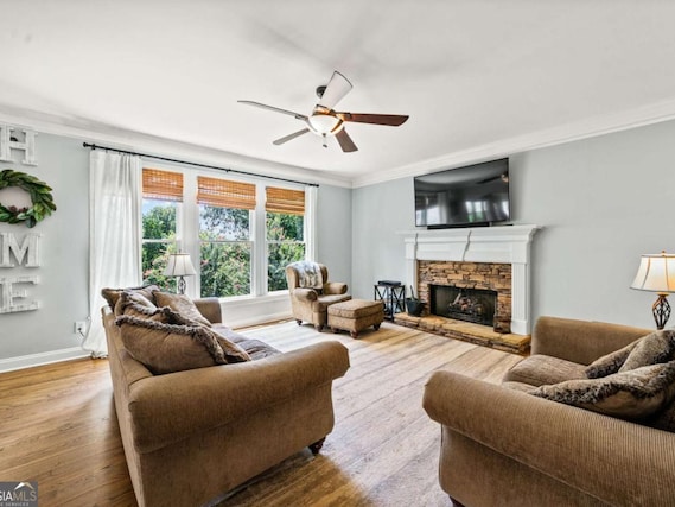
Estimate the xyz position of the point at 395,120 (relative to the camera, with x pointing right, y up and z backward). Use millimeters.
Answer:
(460, 1049, -2379)

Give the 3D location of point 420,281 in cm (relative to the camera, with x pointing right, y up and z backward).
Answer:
(137, -47, -495)

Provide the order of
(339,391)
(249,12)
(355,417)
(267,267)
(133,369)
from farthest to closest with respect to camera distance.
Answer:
(267,267)
(339,391)
(355,417)
(249,12)
(133,369)

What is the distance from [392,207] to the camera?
17.8 ft

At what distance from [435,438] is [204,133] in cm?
388

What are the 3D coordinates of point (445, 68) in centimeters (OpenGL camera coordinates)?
(83, 143, -232)

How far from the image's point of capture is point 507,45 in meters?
2.06

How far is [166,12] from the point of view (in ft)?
5.91

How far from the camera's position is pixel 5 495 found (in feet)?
5.07

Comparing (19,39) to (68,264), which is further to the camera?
(68,264)

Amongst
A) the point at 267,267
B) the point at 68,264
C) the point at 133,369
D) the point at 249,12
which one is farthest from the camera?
the point at 267,267

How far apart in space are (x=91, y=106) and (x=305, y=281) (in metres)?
3.27

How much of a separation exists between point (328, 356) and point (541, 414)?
997 mm

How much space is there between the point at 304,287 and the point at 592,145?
407cm

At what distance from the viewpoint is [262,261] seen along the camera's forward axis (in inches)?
195

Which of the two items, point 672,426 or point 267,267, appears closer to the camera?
point 672,426

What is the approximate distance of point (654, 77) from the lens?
243 cm

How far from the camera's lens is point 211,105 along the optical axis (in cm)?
295

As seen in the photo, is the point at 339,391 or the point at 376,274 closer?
the point at 339,391

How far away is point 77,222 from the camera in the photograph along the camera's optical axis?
11.2ft

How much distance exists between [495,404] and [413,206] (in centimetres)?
429

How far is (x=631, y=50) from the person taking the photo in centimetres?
210

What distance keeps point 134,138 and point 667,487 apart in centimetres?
486
